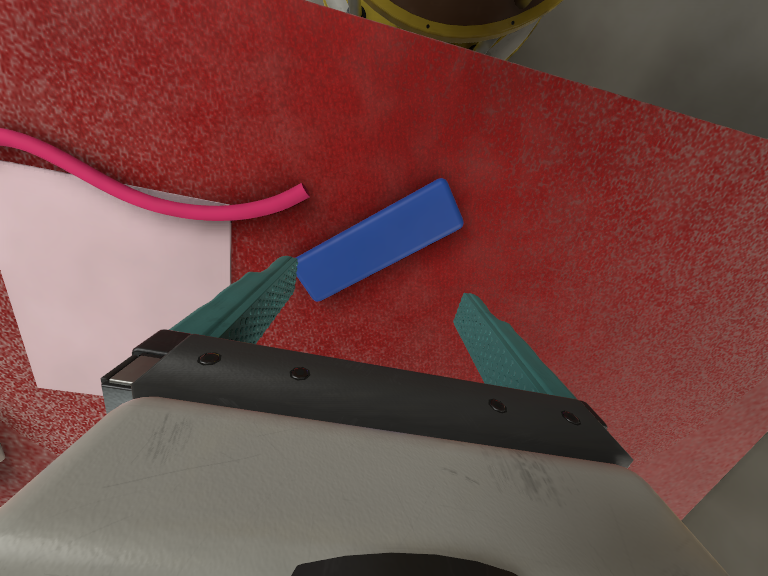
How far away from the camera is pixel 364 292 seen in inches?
13.66

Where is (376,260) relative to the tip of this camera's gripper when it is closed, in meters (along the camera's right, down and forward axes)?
(-0.006, -0.034, 0.130)

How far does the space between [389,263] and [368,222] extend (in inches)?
2.05

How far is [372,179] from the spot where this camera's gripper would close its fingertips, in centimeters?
16.5

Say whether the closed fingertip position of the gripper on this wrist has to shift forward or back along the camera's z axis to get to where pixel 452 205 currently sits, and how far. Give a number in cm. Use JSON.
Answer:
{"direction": "forward", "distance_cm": 11.1}

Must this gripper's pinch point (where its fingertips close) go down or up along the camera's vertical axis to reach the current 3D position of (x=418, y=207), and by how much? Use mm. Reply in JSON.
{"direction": "up", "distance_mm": 89}

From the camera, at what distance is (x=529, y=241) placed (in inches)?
12.95

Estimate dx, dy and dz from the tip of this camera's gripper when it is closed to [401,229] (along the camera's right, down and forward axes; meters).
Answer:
(0.022, -0.067, 0.118)

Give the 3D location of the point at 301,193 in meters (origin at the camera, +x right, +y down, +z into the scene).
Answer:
(-0.086, -0.098, 0.287)

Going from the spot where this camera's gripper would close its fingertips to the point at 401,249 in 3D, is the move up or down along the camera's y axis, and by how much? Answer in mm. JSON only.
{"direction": "up", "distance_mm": 46}

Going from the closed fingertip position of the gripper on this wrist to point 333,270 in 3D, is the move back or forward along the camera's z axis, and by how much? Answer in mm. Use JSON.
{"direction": "forward", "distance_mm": 133}

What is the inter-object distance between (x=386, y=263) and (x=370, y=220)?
5.2cm

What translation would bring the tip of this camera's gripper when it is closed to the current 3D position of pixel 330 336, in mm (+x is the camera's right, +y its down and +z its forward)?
(-69, 62, 183)

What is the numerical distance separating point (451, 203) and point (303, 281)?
0.188 meters

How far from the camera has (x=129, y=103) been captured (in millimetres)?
268

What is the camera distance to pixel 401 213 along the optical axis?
0.975 feet

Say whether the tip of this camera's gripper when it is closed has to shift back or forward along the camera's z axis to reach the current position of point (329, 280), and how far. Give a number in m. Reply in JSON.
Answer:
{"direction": "forward", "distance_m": 0.137}

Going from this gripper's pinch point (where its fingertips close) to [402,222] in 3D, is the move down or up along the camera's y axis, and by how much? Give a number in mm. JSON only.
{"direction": "up", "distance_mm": 74}

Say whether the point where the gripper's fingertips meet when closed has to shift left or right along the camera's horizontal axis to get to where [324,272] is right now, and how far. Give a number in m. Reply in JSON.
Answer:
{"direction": "left", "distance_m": 0.066}

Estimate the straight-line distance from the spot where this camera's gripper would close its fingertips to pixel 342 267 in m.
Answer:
0.142
